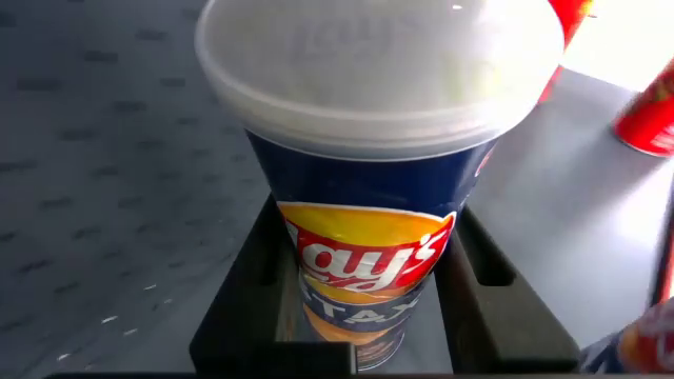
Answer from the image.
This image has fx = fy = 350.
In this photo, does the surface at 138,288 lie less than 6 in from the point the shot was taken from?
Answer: no
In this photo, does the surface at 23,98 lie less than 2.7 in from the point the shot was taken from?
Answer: no
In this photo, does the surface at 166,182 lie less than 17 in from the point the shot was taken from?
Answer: yes
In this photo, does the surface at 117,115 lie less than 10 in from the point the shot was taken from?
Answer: yes
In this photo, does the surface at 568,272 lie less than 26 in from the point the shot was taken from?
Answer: yes
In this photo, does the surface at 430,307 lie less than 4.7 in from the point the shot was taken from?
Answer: no
